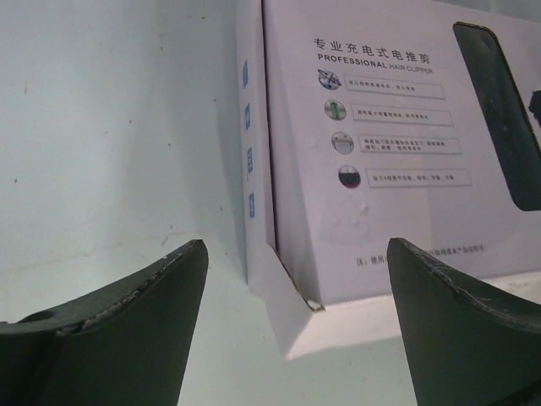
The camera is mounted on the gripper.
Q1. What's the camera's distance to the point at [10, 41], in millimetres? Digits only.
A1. 235

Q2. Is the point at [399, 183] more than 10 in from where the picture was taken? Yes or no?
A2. no

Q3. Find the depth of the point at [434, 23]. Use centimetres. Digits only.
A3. 25.7

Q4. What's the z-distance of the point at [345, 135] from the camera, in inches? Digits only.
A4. 7.7

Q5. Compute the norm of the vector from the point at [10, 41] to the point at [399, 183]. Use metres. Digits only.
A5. 0.249

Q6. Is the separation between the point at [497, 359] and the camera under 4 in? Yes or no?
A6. yes

